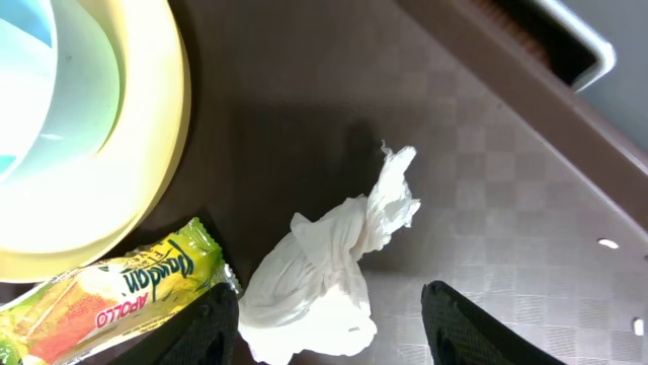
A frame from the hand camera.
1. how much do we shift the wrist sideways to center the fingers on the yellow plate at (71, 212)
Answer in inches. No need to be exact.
Left by 5 inches.
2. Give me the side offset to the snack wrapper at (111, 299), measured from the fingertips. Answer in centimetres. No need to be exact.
Left by 11 centimetres.
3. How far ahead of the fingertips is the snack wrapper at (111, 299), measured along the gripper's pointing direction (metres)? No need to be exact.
Approximately 0.06 metres.
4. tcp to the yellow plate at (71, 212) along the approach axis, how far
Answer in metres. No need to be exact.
Approximately 0.08 metres.
